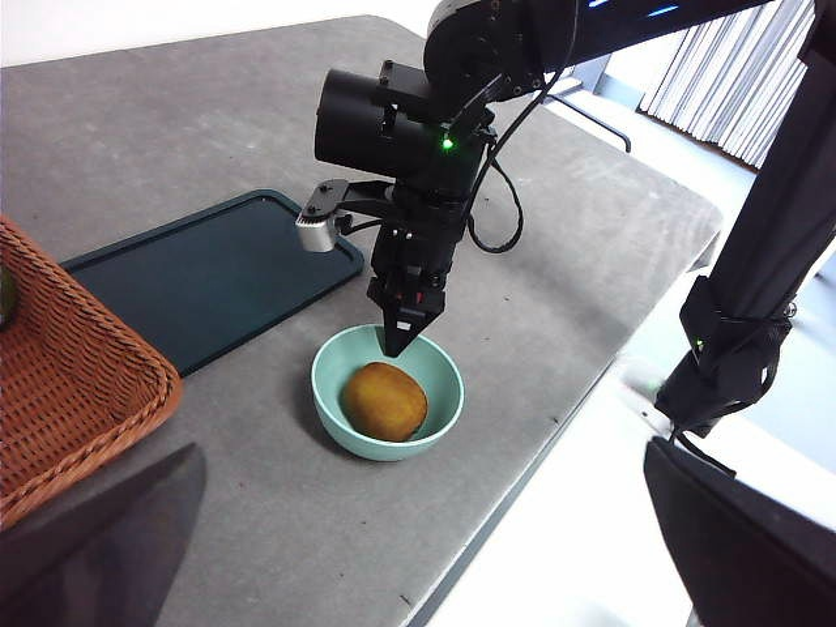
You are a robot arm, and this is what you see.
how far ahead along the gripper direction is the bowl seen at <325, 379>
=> ~0.327 meters
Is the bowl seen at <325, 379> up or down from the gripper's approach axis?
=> down
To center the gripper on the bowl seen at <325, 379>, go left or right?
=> left
